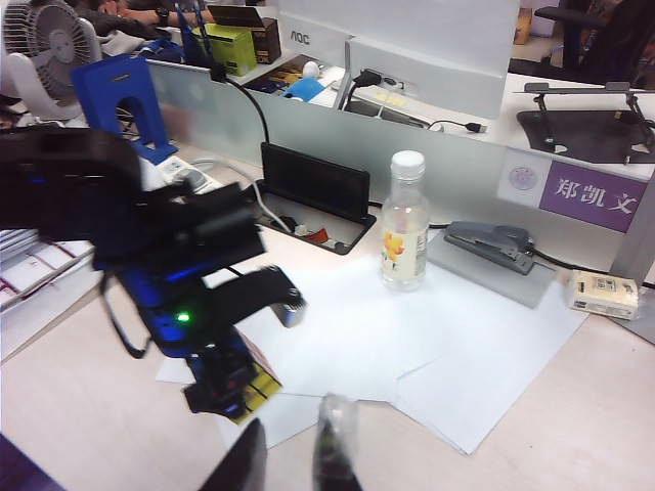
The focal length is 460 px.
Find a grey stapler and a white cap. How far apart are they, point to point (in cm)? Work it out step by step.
Grey stapler: pixel (490, 239), depth ≈ 71.3 cm
White cap: pixel (407, 165), depth ≈ 57.1 cm
Gap in the image plane ≈ 17.5 cm
Depth gap = 71.3 − 57.1 = 14.2 cm
Distance = √(gap in the image plane² + depth gap²) = √(17.5² + 14.2²) = 22.5 cm
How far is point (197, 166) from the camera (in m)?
0.97
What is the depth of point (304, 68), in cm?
118.2
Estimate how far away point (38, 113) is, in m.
0.94
